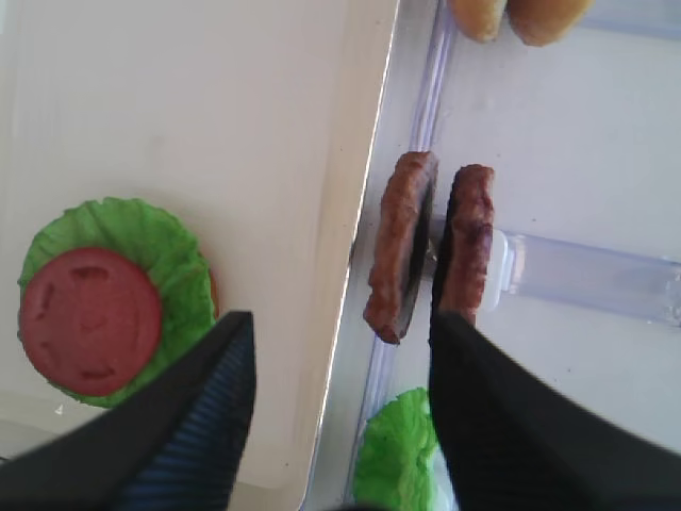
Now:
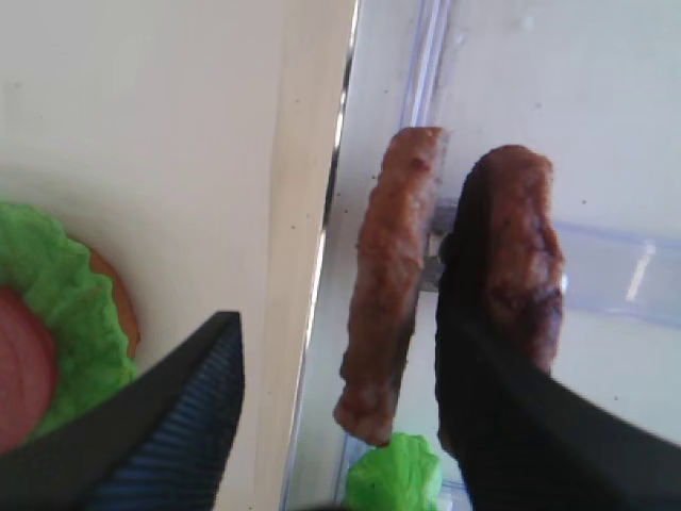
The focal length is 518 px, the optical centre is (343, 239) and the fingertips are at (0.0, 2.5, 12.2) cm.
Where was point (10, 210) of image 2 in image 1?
[148, 211]
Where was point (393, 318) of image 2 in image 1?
[400, 239]
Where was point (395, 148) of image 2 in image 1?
[403, 159]
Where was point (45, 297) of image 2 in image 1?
[161, 274]
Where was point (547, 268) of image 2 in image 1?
[483, 212]
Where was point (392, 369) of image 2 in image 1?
[399, 276]
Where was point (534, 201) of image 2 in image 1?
[480, 184]
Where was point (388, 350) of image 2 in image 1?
[397, 261]
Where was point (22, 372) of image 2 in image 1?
[139, 327]
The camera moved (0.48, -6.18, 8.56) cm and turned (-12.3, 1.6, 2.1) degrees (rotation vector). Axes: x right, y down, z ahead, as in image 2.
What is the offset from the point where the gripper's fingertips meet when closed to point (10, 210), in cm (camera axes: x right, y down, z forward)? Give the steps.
In image 1: (148, 211)
Lens distortion: small
Without the rotation = (148, 211) rotated by (12.3, -1.6, -2.1) degrees = (121, 103)
Shift in x = 121 - 10 = 111 px
Pixels from centre = 121 - 343 = -222 px
Depth = (focal length * move right - pixels from centre * move ahead) / shift = (518 * 0.48 - (-222) * 8.56) / 111 = (248.64 - (-1900.32)) / 111 = 2148.96 / 111 = 19.4 cm
Right of the camera: about -12.3 cm
Down from the camera: about -1.1 cm
From the fingertips = (right, down, depth) - fingertips = (-12.3, -1.1, 19.4) - (0.0, 2.5, 12.2) = (-12.3, -3.6, 7.2) cm
Between the fingers? no
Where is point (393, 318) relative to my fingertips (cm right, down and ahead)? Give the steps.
In image 1: (400, 239)
Lens distortion: small
Without the rotation = (400, 239) rotated by (12.3, -1.6, -2.1) degrees = (384, 124)
Shift in y = 124 - 318 = -194 px
Pixels from centre = 124 - 239 = -115 px
Depth = (focal length * move down - pixels from centre * move ahead) / shift = (518 * (-6.18) - (-115) * 8.56) / (-194) = (-3201.24 - (-984.4)) / (-194) = -2216.84 / (-194) = 11.4 cm
Right of the camera = (x - centre x) * depth / focal length = (393 - 343) * 11.4 / 518 = 1.1 cm
Down from the camera = (y - centre y) * depth / focal length = (318 - 239) * 11.4 / 518 = 1.7 cm
From the fingertips = (right, down, depth) - fingertips = (1.1, 1.7, 11.4) - (0.0, 2.5, 12.2) = (1.1, -0.8, -0.8) cm
Between the fingers? maybe
